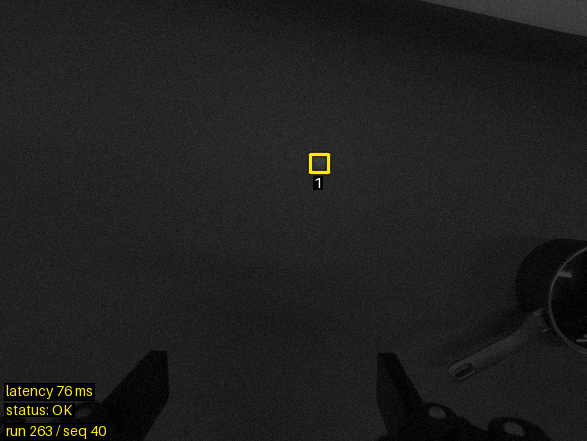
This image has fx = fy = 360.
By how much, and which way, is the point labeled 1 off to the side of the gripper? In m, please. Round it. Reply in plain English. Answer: My estimate is 0.05 meters right.
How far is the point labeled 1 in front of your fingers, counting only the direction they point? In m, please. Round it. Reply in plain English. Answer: Close to 0.42 meters.
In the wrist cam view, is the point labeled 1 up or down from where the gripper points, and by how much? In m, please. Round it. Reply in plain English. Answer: Move 0.12 meters up.
